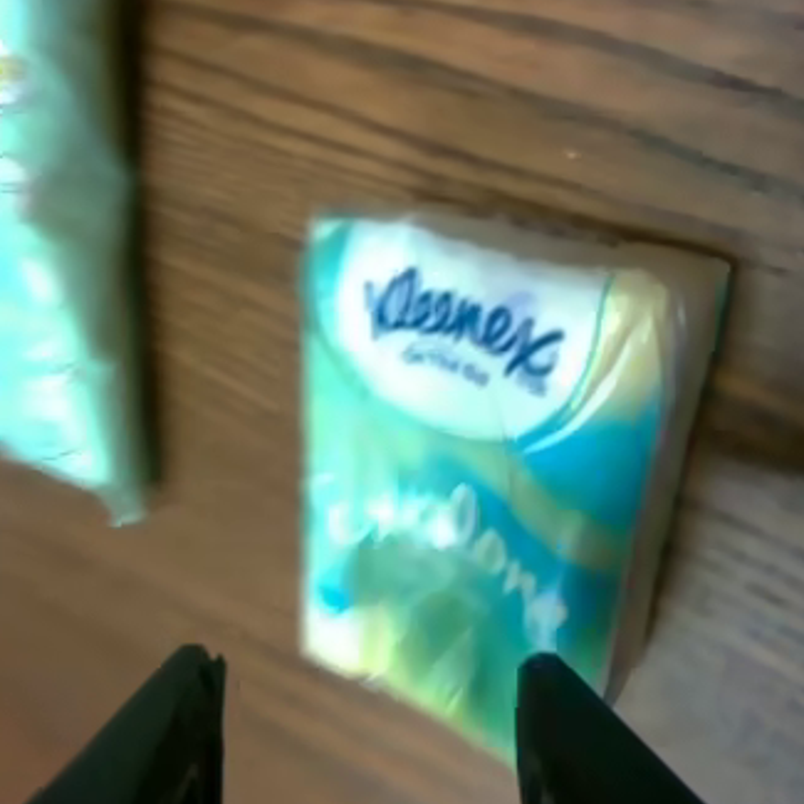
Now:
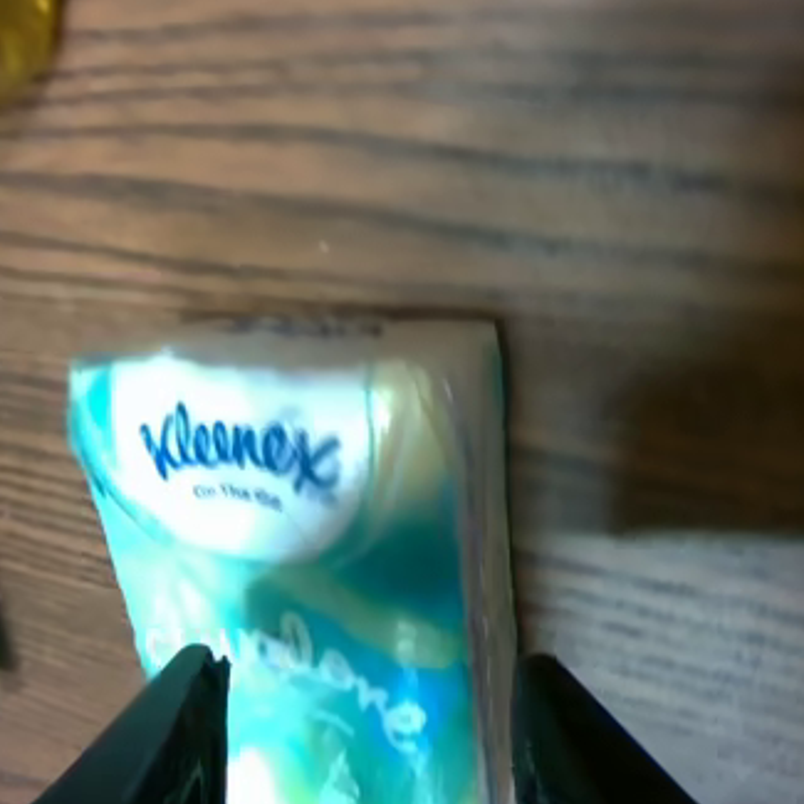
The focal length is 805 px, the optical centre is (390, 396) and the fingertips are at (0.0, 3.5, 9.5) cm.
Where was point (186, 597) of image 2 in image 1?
[367, 450]
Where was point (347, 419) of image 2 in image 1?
[577, 316]
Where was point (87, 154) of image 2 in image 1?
[360, 19]
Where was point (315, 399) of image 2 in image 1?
[549, 291]
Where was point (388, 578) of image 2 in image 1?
[572, 474]
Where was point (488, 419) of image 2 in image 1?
[701, 355]
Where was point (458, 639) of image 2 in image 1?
[621, 548]
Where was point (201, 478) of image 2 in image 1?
[412, 343]
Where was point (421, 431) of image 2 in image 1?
[647, 344]
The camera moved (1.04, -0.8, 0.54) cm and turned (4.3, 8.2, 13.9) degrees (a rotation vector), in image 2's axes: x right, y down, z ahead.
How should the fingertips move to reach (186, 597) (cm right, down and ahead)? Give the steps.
In image 1: (367, 450)
Lens distortion: small
Corrected for the turn = (367, 450) rotated by (-4.3, -8.2, -13.9) degrees = (272, 530)
Parallax in x = 272 - 186 = 86 px
Pixels from centre = 272 - 390 = -118 px
Depth = (focal length * move right - pixels from centre * move ahead) / parallax = (805 * 1.04 - (-118) * 0.54) / 86 = (837.2 - (-63.72)) / 86 = 900.92 / 86 = 10.5 cm
Right of the camera = (x - centre x) * depth / focal length = (186 - 390) * 10.5 / 805 = -2.7 cm
Down from the camera = (y - centre y) * depth / focal length = (597 - 396) * 10.5 / 805 = 2.6 cm
Offset = (right, down, depth) - fingertips = (-2.7, 2.6, 10.5) - (0.0, 3.5, 9.5) = (-2.7, -0.9, 1.0) cm
Between the fingers? maybe
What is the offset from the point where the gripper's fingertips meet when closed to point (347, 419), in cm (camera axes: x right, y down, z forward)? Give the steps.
In image 1: (577, 316)
Lens distortion: small
Corrected for the turn = (577, 316) rotated by (-4.3, -8.2, -13.9) degrees = (442, 350)
Parallax in x = 442 - 347 = 95 px
Pixels from centre = 442 - 390 = 52 px
Depth = (focal length * move right - pixels from centre * move ahead) / parallax = (805 * 1.04 - 52 * 0.54) / 95 = (837.2 - 28.08) / 95 = 809.12 / 95 = 8.5 cm
Right of the camera = (x - centre x) * depth / focal length = (347 - 390) * 8.5 / 805 = -0.5 cm
Down from the camera = (y - centre y) * depth / focal length = (419 - 396) * 8.5 / 805 = 0.2 cm
Offset = (right, down, depth) - fingertips = (-0.5, 0.2, 8.5) - (0.0, 3.5, 9.5) = (-0.5, -3.3, -1.0) cm
Between the fingers? no
